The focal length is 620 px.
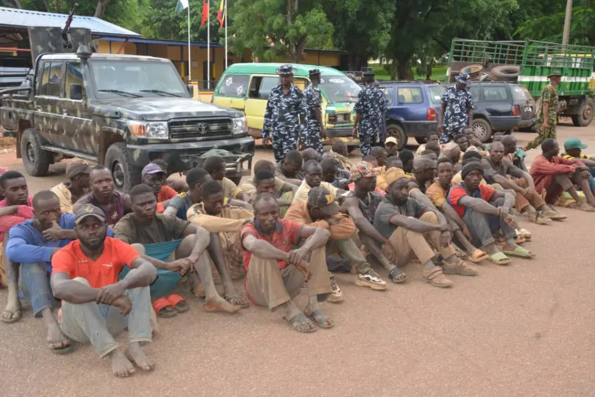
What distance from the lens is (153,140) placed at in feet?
26.4

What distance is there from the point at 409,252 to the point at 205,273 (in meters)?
1.99

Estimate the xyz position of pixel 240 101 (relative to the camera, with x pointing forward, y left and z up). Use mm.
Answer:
(14211, 1320, 2238)

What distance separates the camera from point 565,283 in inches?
220

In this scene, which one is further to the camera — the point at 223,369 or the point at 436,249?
the point at 436,249

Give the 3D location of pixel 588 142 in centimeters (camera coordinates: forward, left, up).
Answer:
(1666, -788, 152)

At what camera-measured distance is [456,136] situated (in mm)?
9531

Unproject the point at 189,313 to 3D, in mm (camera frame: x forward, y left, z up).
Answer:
(4852, 849, -906)

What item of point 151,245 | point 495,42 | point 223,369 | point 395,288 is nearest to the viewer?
point 223,369

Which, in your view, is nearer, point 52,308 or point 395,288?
point 52,308

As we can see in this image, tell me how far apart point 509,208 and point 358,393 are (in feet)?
11.9

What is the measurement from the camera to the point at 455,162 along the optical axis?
8.37m

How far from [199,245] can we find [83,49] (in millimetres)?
5402

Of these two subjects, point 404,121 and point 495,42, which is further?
point 495,42

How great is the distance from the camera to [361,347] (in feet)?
14.0

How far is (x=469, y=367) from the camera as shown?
3926 millimetres

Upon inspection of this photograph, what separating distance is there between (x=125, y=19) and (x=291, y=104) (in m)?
27.1

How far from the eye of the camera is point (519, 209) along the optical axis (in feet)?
26.0

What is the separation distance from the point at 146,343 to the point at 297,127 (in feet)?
18.7

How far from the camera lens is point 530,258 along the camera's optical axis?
6.36 meters

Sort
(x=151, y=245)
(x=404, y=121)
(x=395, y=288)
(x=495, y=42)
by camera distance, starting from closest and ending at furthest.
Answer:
(x=151, y=245), (x=395, y=288), (x=404, y=121), (x=495, y=42)

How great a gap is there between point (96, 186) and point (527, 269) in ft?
13.5

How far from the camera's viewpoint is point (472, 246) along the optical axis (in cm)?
618
